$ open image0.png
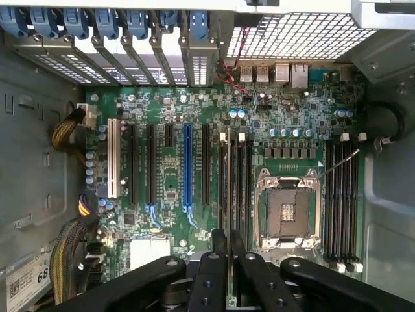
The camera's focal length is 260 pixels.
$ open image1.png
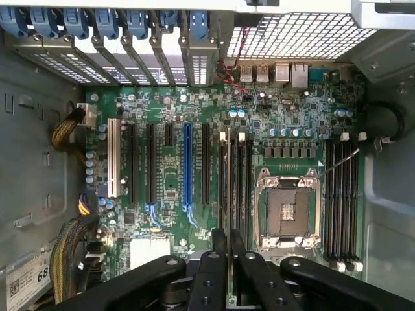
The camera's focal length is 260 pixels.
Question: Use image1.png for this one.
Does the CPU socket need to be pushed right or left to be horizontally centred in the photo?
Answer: left

